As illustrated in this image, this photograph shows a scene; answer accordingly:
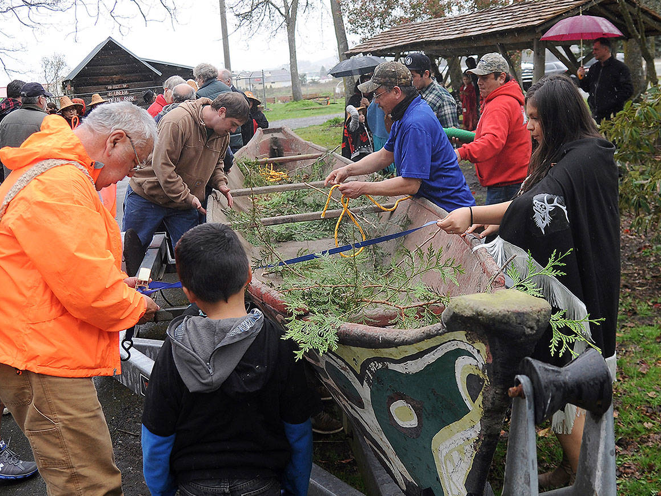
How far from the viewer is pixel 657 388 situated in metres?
4.25

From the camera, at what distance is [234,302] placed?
225 centimetres

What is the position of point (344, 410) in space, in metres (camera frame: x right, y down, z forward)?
(0.07, 0.77, 2.85)

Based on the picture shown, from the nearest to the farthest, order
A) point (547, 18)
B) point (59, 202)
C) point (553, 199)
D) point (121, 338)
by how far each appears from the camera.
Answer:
point (59, 202), point (553, 199), point (121, 338), point (547, 18)

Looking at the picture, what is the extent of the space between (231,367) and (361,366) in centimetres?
52

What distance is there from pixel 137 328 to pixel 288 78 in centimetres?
6061

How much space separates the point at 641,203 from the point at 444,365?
432cm

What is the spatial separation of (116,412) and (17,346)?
2.38m

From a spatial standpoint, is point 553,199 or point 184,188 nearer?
point 553,199

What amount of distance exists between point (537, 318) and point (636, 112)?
4593 mm

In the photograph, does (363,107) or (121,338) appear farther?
(363,107)

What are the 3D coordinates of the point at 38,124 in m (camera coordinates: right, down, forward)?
(-2.65, -1.12, 5.39)

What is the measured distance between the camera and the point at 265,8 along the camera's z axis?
25.6 metres

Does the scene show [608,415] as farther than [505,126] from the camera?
No

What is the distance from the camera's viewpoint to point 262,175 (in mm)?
6947

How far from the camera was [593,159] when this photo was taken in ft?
8.68

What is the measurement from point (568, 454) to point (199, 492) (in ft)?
5.89

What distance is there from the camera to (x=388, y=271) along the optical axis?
3659 millimetres

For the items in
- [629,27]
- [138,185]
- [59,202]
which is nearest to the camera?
[59,202]

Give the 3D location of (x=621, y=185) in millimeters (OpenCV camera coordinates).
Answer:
(2899, -624, 5981)

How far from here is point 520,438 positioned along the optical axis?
5.40 feet

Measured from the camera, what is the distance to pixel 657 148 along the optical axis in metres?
5.94

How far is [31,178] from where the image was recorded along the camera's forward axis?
226 centimetres
